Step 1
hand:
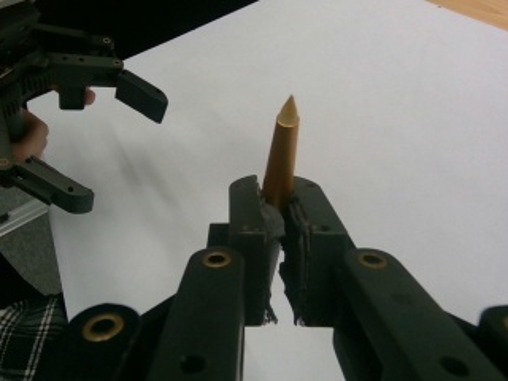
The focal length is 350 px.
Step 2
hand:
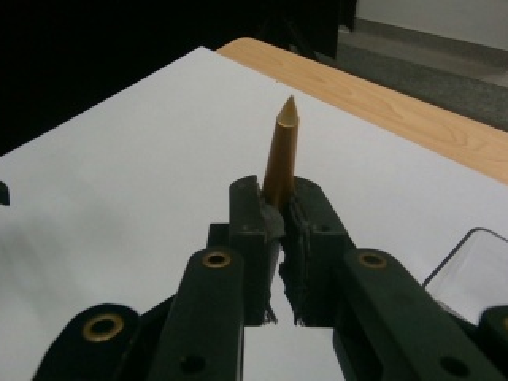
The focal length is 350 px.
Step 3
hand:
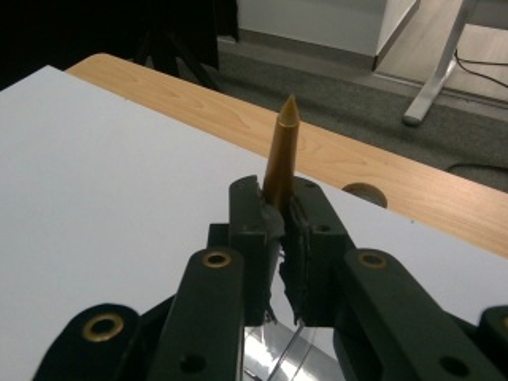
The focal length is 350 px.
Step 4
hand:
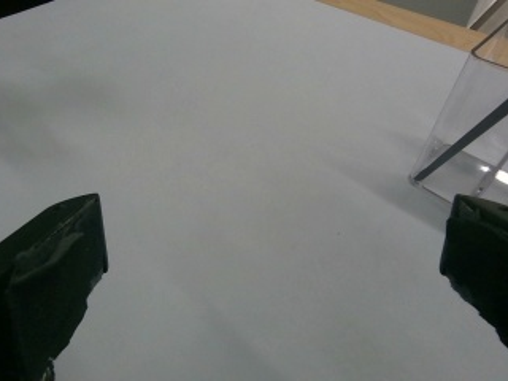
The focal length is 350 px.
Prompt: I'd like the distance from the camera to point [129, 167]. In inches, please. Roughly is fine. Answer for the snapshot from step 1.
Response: Depth: 13 in.

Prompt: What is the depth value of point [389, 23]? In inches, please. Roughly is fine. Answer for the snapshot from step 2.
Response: It's 67 in away.

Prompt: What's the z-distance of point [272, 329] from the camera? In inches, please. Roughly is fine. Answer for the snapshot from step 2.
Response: Approximately 11 in.

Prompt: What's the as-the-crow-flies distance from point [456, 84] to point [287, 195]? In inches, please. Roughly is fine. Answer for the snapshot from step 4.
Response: They're about 5 in apart.

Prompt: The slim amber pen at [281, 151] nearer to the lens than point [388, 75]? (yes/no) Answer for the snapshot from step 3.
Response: yes

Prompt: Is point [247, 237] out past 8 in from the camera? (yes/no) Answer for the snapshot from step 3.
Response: no

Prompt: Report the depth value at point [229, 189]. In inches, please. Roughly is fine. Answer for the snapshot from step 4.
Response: Maybe 10 in.

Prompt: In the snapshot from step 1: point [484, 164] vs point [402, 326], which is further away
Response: Point [484, 164] sits farther back.

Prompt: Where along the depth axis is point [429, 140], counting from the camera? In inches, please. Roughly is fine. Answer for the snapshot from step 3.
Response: The depth is 52 in.

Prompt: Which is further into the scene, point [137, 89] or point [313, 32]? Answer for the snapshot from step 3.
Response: Point [313, 32] is further away.

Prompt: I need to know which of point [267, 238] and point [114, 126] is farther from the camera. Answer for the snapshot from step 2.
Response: The more distant is point [114, 126].

